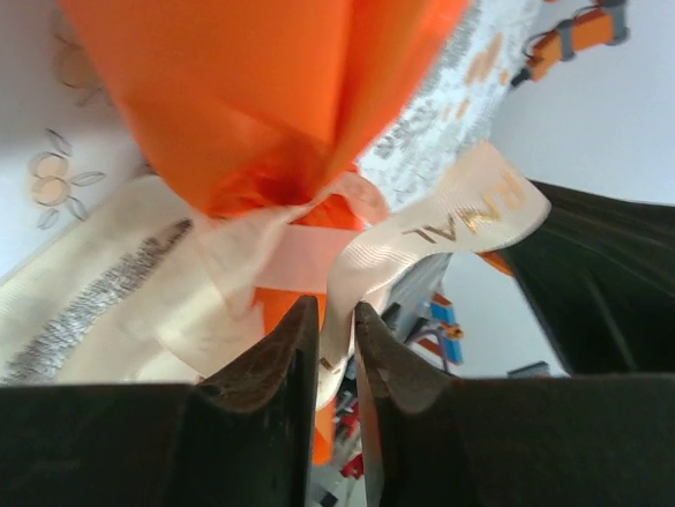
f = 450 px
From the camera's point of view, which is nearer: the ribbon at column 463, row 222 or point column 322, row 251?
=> The ribbon at column 463, row 222.
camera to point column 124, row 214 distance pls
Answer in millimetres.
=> 157 mm.
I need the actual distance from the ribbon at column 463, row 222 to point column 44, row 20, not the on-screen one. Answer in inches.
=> 4.8 in.
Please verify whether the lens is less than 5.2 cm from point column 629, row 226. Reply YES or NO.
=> NO.
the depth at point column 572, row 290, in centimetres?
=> 14.1 cm.
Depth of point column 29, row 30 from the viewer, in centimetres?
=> 10.7 cm.
